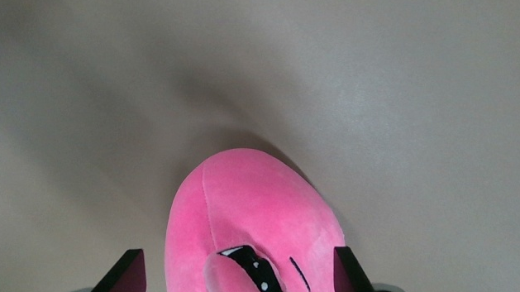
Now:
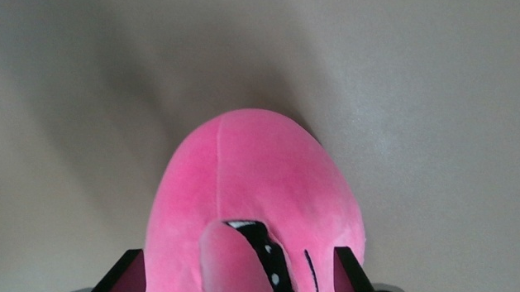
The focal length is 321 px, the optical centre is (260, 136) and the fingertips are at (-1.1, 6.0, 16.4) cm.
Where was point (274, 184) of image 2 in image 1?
[254, 212]
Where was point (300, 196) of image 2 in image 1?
[277, 216]
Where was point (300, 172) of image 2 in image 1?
[273, 197]
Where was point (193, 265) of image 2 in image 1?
[205, 290]
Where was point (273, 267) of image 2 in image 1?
[261, 277]
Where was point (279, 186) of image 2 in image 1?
[258, 213]
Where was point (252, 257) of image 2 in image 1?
[242, 275]
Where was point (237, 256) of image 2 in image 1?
[231, 276]
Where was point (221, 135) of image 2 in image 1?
[205, 181]
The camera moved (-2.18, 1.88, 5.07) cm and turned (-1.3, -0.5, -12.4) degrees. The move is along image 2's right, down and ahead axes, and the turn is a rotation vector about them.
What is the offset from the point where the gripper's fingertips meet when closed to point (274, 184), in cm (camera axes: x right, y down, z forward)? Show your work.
Same point in image 1: (254, 212)
Lens distortion: small
Without the rotation = (254, 212) rotated by (1.3, 0.5, 12.4) degrees = (241, 202)
Parallax in x = 241 - 274 = -33 px
Pixels from centre = 241 - 260 = -19 px
Depth = (focal length * move right - pixels from centre * move ahead) / parallax = (321 * (-2.18) - (-19) * 5.07) / (-33) = (-699.78 - (-96.33)) / (-33) = -603.45 / (-33) = 18.3 cm
Right of the camera = (x - centre x) * depth / focal length = (274 - 260) * 18.3 / 321 = 0.8 cm
Down from the camera = (y - centre y) * depth / focal length = (184 - 136) * 18.3 / 321 = 2.7 cm
Offset = (right, down, depth) - fingertips = (0.8, 2.7, 18.3) - (-1.1, 6.0, 16.4) = (1.9, -3.3, 1.9) cm
Between the fingers? no
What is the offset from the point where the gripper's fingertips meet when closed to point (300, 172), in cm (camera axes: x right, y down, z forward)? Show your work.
Same point in image 1: (273, 197)
Lens distortion: small
Without the rotation = (273, 197) rotated by (1.3, 0.5, 12.4) degrees = (263, 191)
Parallax in x = 263 - 300 = -37 px
Pixels from centre = 263 - 260 = 3 px
Depth = (focal length * move right - pixels from centre * move ahead) / parallax = (321 * (-2.18) - 3 * 5.07) / (-37) = (-699.78 - 15.21) / (-37) = -714.99 / (-37) = 19.3 cm
Right of the camera = (x - centre x) * depth / focal length = (300 - 260) * 19.3 / 321 = 2.4 cm
Down from the camera = (y - centre y) * depth / focal length = (172 - 136) * 19.3 / 321 = 2.2 cm
Offset = (right, down, depth) - fingertips = (2.4, 2.2, 19.3) - (-1.1, 6.0, 16.4) = (3.5, -3.8, 2.9) cm
Between the fingers? no
